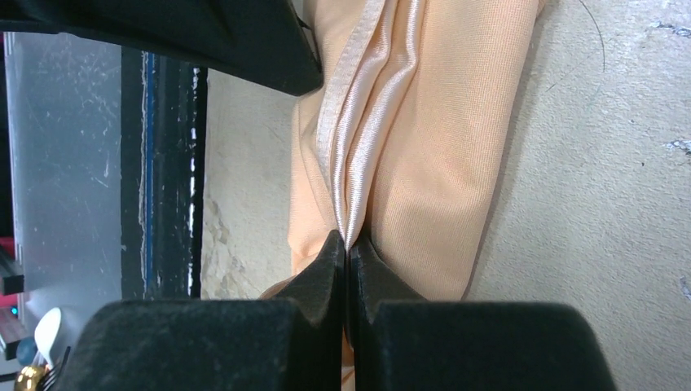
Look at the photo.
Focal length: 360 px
Give me the range from the camera to the point at (439, 79). Use mm. Digits only.
=> 120
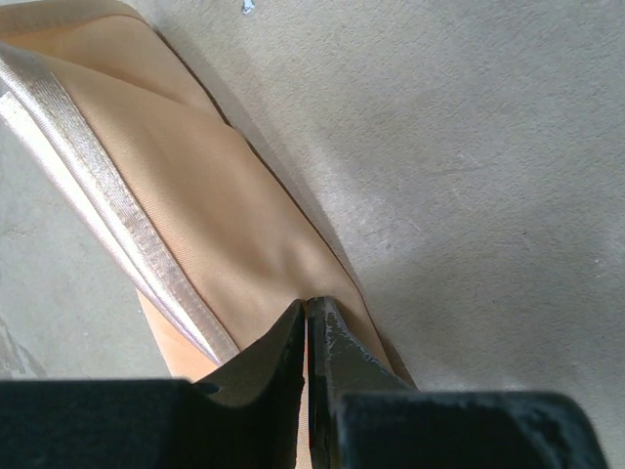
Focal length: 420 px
Give me the range from the camera to the point at (142, 27). Use mm. Digits only.
=> 158
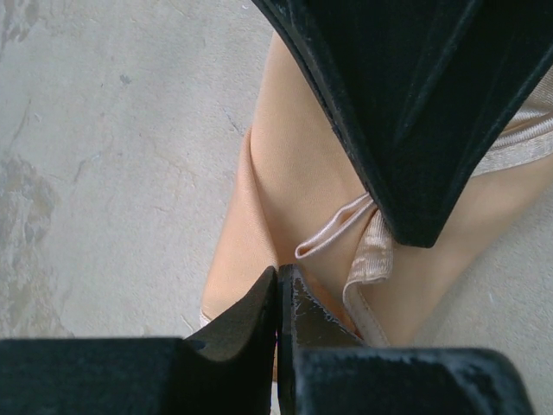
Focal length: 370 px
Give me the range from the camera to the point at (422, 142). Use mm. Digits only.
=> 91
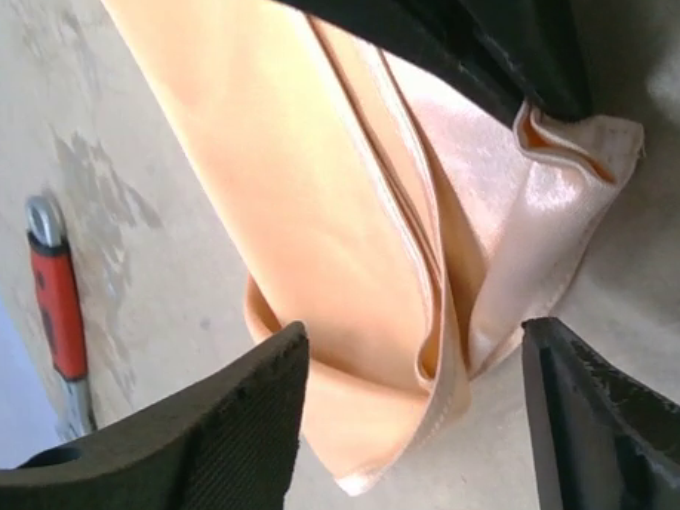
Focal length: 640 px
Give me the range from the camera to the point at (485, 237). Use mm. Digits only.
=> 170
